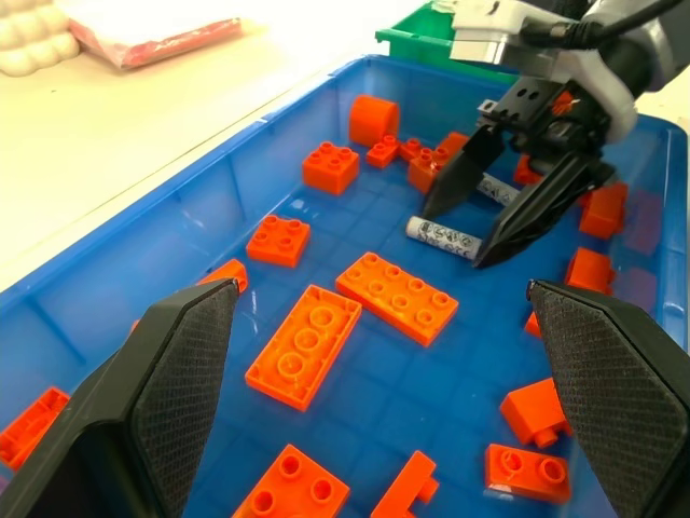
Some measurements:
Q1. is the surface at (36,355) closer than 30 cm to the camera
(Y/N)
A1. Y

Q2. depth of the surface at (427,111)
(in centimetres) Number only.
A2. 33.5

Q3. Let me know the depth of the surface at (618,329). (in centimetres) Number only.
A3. 7.1

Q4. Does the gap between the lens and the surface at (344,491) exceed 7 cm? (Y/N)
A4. Y

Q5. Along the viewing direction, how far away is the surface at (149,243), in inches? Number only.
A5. 8.0

